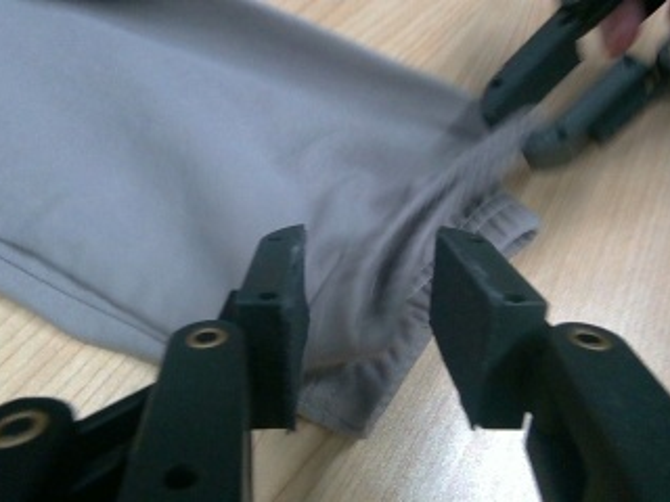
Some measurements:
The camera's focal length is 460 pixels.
Where along the depth axis is the spot at pixel (562, 193), counting from the camera in cm? Tell me briefly.
Somewhere near 20 cm.
Where along the depth axis is the spot at pixel (344, 375), counting from the camera in cm? Tell me briefly.
Somewhere near 14 cm.
Where along the depth axis is the spot at pixel (423, 383), counting from the camera in cm? Tell me briefly.
Somewhere near 14 cm.
Where along the depth axis is the spot at pixel (315, 216), counting from the camera in cm? Tell me briefly.
Somewhere near 18 cm.
Where along the depth axis is the spot at pixel (668, 247), counting from the camera in cm? Tell me briefly.
Somewhere near 19 cm.
Where along the depth axis is the spot at pixel (369, 57), counting from the camera in cm? Tell me briefly.
Somewhere near 22 cm.
What depth would a depth sensor at the camera report for the spot at pixel (231, 220) in cm? Answer in a sentence.
The depth is 18 cm.
